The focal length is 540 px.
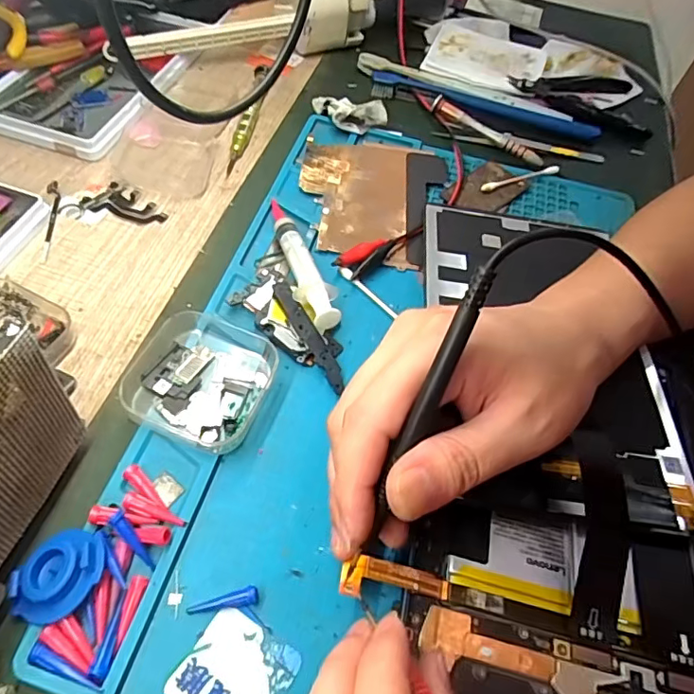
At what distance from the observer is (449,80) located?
17.36 inches

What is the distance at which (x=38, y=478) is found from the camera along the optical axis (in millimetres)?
219

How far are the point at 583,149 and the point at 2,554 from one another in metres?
0.448

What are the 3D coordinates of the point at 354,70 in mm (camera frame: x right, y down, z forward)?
(6, -237, 445)

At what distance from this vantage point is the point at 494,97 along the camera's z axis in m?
0.433

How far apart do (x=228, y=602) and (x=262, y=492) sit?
0.046 metres

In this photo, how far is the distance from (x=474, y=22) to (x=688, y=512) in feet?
1.455

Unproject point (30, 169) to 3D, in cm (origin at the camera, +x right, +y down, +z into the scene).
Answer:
(-21.3, -12.0, 34.4)

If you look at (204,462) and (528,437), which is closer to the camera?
(528,437)

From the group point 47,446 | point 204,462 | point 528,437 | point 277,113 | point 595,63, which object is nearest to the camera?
point 528,437

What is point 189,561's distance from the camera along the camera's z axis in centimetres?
22.4

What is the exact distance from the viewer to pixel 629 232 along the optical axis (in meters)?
0.300

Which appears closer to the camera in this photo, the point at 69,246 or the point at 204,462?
the point at 204,462

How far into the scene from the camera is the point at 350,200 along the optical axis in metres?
0.350

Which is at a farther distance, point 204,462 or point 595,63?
point 595,63

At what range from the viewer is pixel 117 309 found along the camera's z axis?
294 mm

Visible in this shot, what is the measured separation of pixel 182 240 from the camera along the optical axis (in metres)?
0.326

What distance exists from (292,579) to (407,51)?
44.9cm

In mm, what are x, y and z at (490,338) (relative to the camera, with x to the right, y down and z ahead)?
(52, -4, 199)

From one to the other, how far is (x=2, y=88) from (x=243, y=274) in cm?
24.2

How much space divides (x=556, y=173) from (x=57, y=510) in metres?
0.381

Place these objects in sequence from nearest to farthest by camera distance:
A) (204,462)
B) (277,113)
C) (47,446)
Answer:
(47,446) → (204,462) → (277,113)

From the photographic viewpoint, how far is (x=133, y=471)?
23.3 cm
